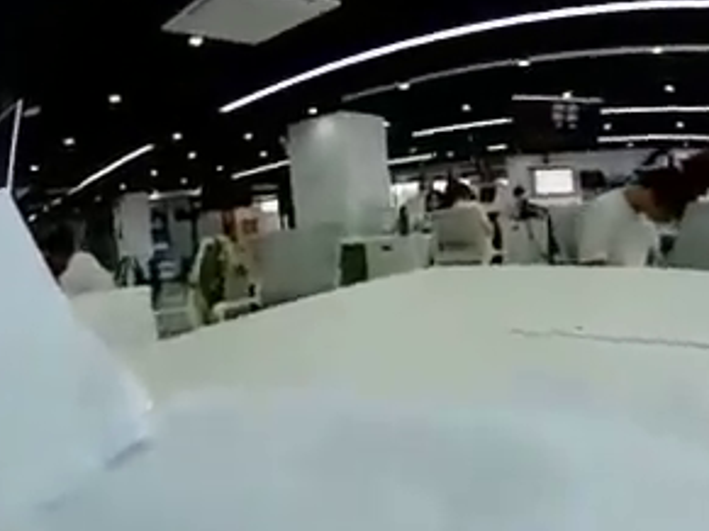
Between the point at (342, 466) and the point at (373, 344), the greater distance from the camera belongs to the point at (373, 344).
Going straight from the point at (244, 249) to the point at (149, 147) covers 10.2 feet.
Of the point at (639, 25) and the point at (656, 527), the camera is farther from the point at (639, 25).
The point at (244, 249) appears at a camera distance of 9.5 feet.
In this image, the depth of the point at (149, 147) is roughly 17.2 feet.
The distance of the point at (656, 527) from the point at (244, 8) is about 12.2 feet.
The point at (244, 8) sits 10.5 feet from the camera.
